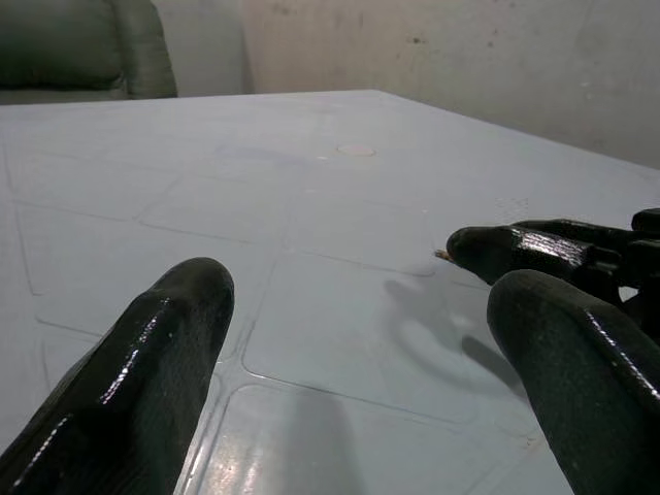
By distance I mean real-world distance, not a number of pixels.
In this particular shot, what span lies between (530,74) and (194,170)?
0.756 meters

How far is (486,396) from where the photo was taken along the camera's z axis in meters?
0.183

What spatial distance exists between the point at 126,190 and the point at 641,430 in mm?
376

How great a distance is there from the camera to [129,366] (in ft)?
0.200

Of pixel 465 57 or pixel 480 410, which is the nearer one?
pixel 480 410

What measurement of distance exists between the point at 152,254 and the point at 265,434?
15.6 cm

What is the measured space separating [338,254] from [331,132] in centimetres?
35.3

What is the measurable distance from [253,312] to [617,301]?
17.0 centimetres

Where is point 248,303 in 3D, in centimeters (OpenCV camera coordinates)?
(-4.7, 3.0, 22.7)

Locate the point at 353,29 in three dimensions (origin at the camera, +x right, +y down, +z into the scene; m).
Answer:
(0.049, -0.605, 1.152)

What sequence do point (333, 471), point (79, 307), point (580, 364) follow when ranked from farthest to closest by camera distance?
point (79, 307)
point (333, 471)
point (580, 364)

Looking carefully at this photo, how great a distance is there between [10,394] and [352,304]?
156mm

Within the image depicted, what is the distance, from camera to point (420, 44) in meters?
0.993

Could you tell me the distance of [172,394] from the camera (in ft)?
0.229

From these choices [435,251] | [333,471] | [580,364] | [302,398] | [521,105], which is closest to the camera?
[580,364]

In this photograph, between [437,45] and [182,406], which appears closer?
[182,406]

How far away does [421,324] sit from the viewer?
0.225 metres

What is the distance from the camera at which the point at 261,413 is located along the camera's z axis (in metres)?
0.165

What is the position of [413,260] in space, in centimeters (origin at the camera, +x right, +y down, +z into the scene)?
(5.3, 0.8, 28.4)

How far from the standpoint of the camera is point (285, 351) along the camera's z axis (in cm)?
19.7

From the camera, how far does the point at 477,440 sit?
163 millimetres

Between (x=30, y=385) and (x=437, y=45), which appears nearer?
(x=30, y=385)

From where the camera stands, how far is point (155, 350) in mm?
65
